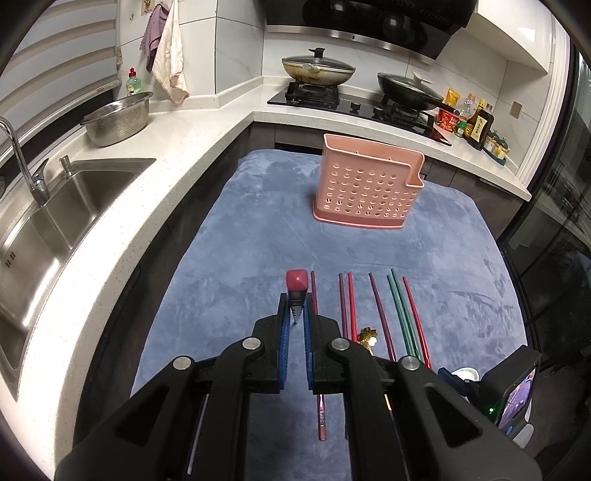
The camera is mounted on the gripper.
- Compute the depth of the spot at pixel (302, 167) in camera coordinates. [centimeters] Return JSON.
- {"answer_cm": 53.8}
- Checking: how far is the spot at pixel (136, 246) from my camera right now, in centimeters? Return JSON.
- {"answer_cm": 28.0}
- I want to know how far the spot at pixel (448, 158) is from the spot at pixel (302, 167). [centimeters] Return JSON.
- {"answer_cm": 58.6}
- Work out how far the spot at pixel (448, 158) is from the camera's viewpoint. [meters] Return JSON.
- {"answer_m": 0.673}
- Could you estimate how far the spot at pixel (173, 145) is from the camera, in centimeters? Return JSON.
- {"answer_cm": 46.8}
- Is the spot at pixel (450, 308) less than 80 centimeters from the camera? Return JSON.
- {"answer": true}
